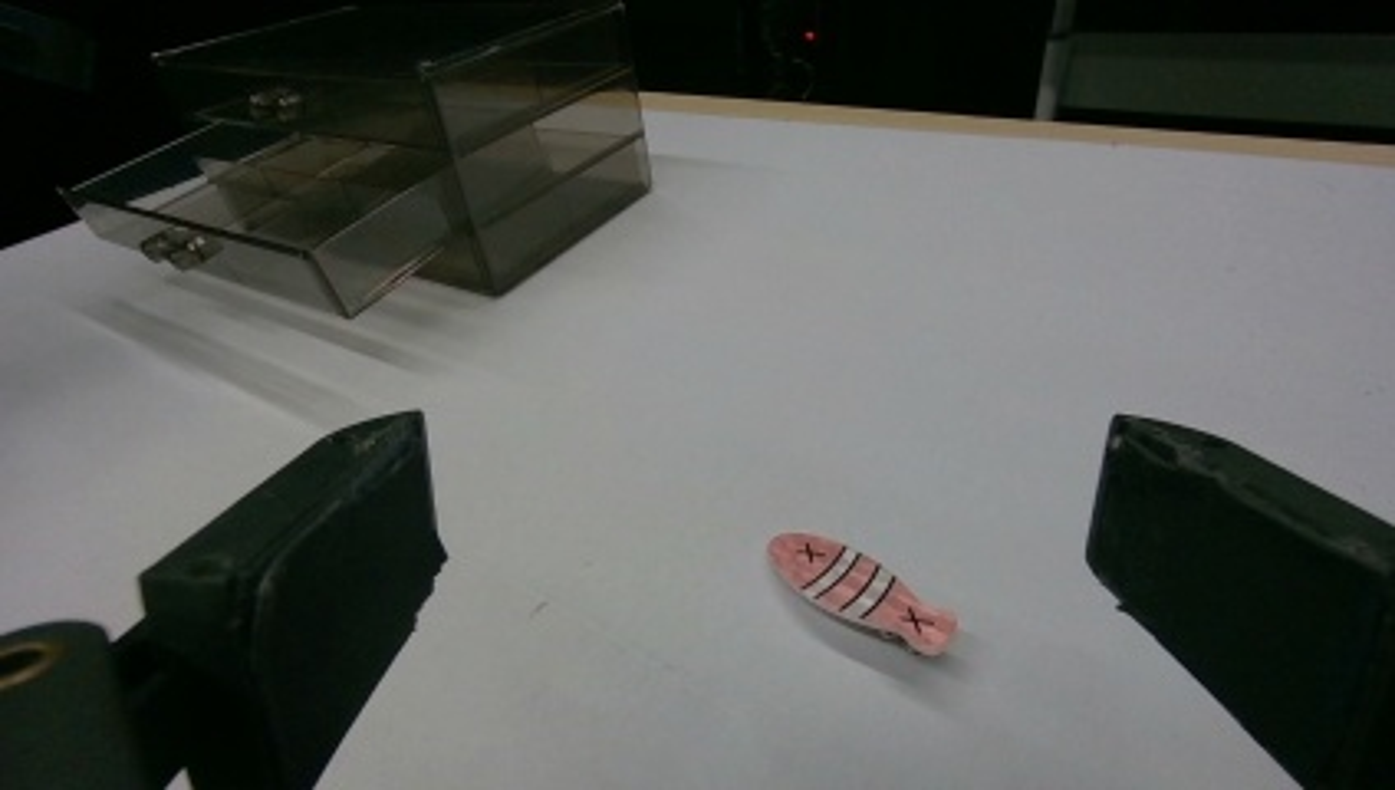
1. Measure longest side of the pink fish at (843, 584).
It measures roughly 5.3 cm.
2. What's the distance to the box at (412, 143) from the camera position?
30.5 cm from the camera.
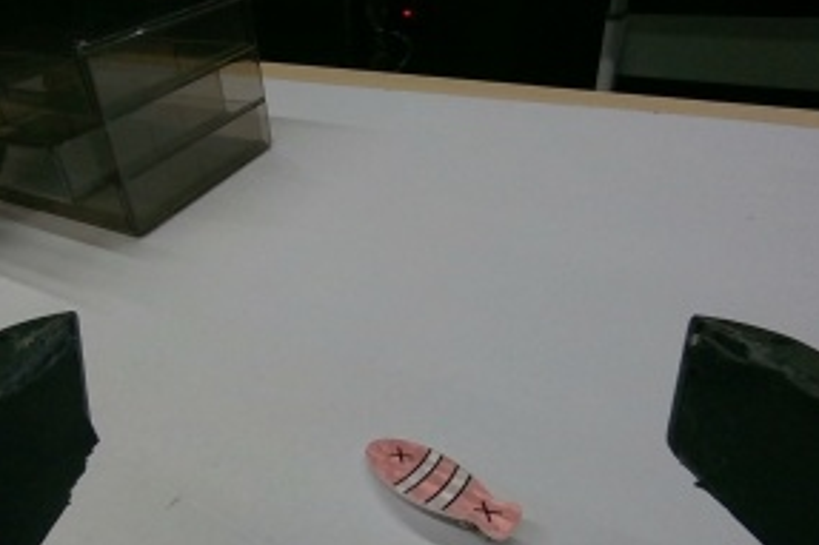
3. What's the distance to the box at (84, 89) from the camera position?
29.9 cm from the camera.
